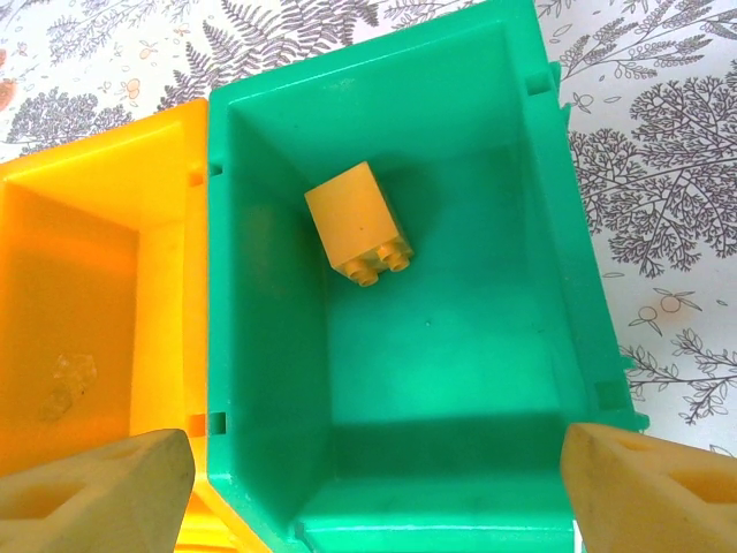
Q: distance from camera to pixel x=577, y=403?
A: 12.6 cm, roughly.
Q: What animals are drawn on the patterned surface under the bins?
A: No animals are visible; the pattern shows plants.
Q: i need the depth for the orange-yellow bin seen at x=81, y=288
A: Maybe 22.9 cm.
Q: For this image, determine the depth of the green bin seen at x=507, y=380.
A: Somewhere near 18.7 cm.
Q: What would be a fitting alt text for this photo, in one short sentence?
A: A yellow-orange toy block lies in a green bin beside an orange bin on a plant-patterned surface.
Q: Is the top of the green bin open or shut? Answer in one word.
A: Open
